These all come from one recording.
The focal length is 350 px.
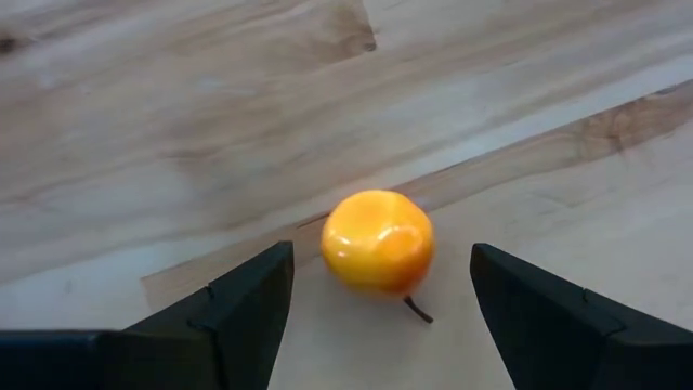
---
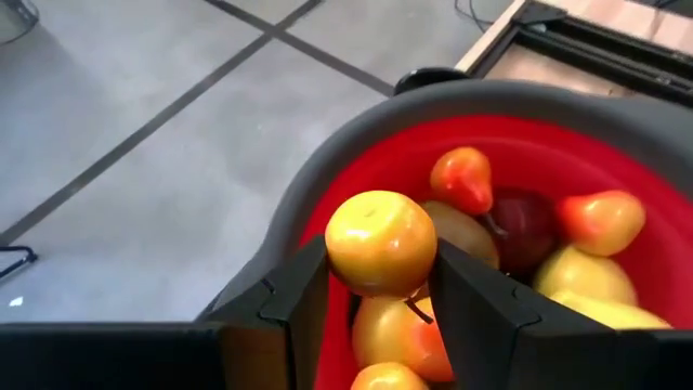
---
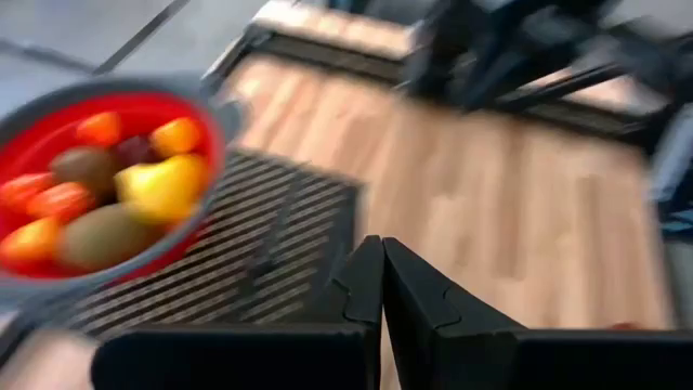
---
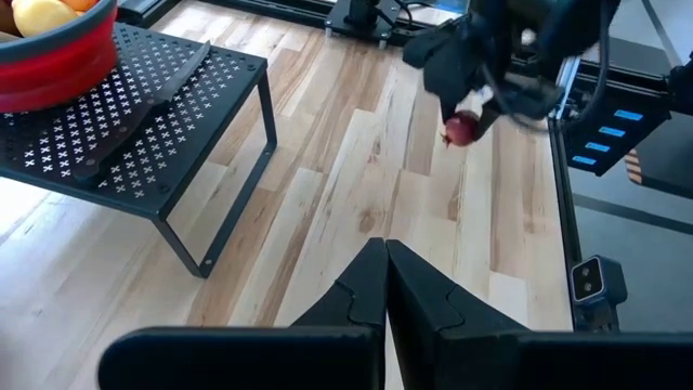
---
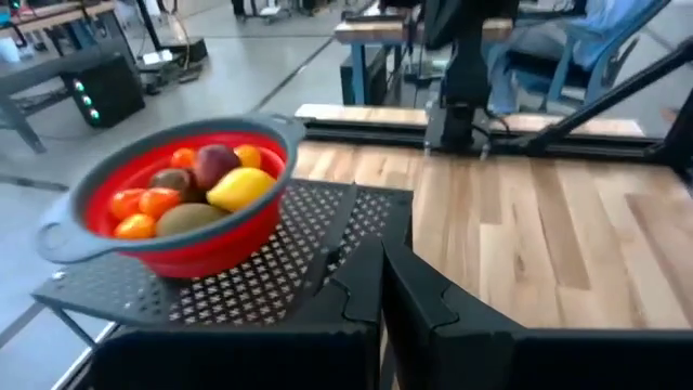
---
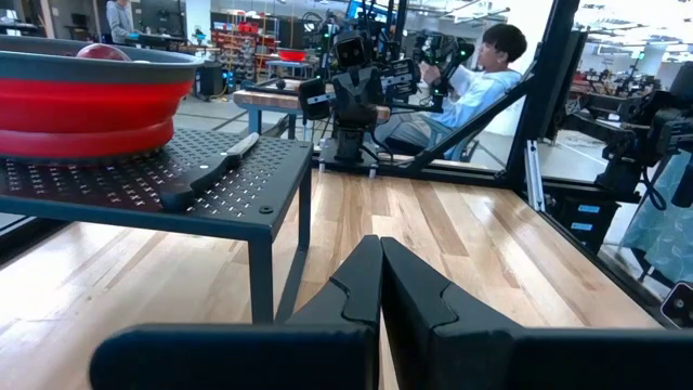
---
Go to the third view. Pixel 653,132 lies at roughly 57 centimetres from the camera.
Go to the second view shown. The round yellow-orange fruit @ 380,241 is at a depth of 9 centimetres.
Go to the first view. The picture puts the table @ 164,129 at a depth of 11 centimetres.
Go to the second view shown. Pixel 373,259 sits 9 centimetres from the camera.
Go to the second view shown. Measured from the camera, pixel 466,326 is 8 centimetres away.
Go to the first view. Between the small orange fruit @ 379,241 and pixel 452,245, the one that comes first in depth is the small orange fruit @ 379,241.
